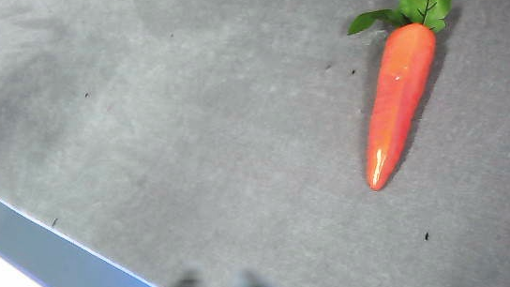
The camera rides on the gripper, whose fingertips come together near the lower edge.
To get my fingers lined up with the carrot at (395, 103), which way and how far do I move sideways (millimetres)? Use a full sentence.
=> The left-right offset of the carrot at (395, 103) with respect to the end effector is 140 millimetres to the right.
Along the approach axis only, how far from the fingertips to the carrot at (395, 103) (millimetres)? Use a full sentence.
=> Counting only the direction the gripper points, the carrot at (395, 103) is ahead of the jaw tips by 224 millimetres.
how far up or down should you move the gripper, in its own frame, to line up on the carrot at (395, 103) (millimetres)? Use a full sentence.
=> The tool-frame vertical offset from the gripper line to the carrot at (395, 103) comes out to 18 millimetres up.
